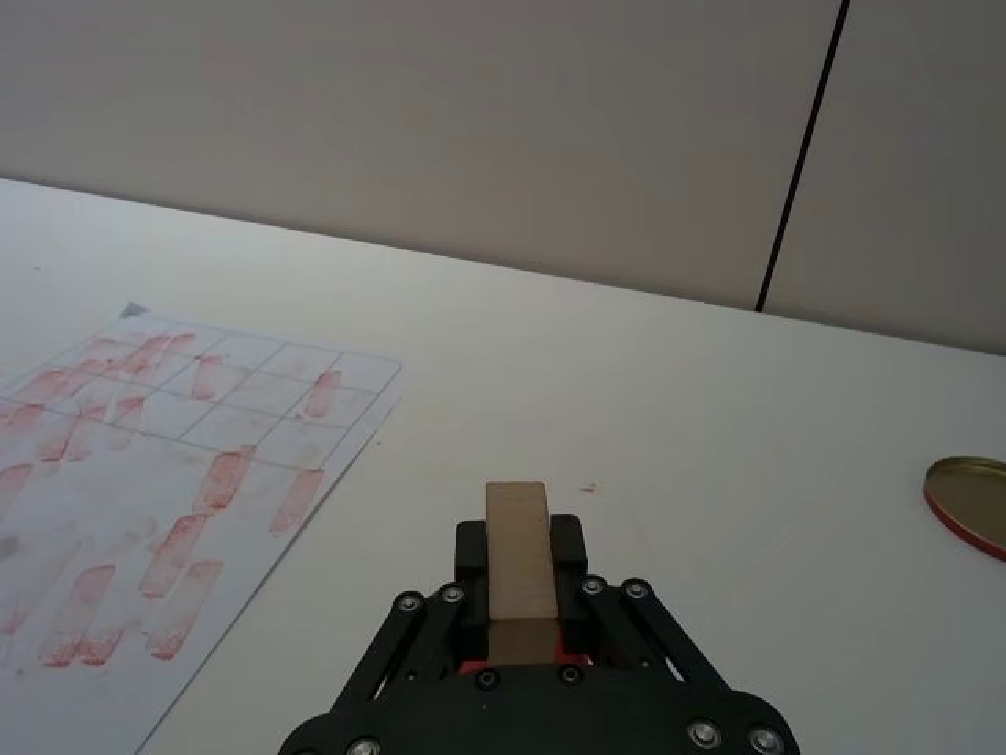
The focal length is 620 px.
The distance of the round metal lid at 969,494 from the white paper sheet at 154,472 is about 37.5 centimetres.
